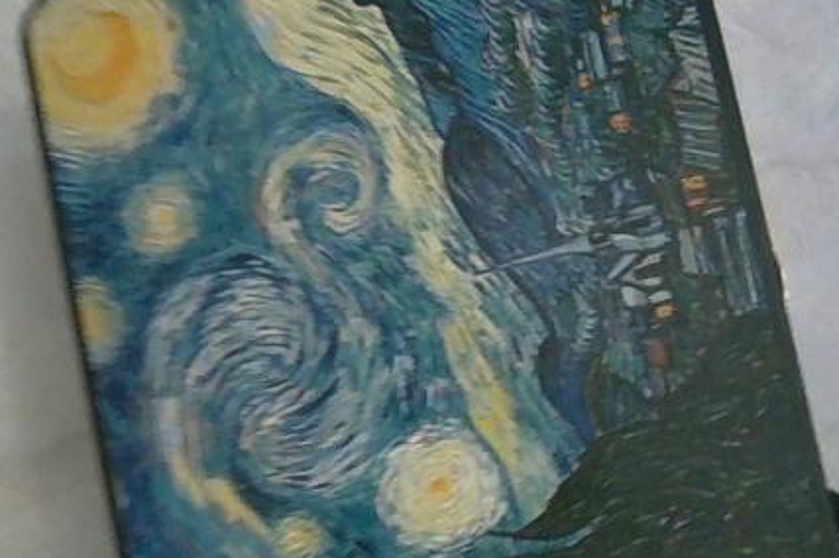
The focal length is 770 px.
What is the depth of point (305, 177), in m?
0.200
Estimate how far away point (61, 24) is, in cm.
21.2
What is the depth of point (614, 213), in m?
0.186
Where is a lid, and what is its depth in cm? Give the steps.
Location: (417, 340)
Endpoints: (97, 424), (781, 289)
Size in the image = √((781 − 97)² + (424 − 289)²) = 697 px
Actual size ≈ 17.4 cm
Depth = focal length × actual size ÷ size in the image = 770 × 17.4 ÷ 697 = 19.2 cm
